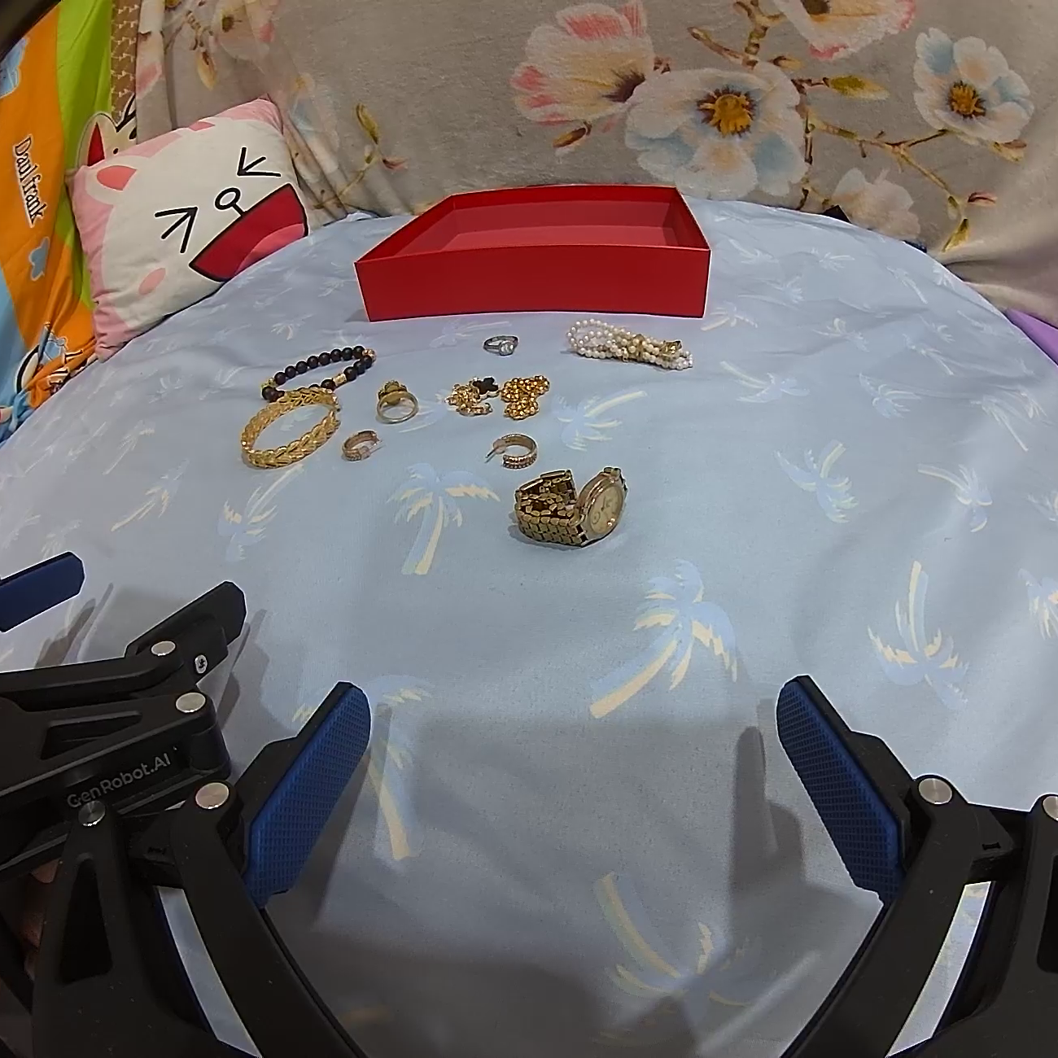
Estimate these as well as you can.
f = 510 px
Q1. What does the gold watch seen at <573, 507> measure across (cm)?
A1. I'd put it at 3.8 cm.

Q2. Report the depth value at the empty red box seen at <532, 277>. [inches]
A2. Around 11.5 in.

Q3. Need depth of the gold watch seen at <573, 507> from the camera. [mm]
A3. Close to 166 mm.

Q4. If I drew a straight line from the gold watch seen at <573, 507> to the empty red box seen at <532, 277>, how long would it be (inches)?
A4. Close to 8.1 in.

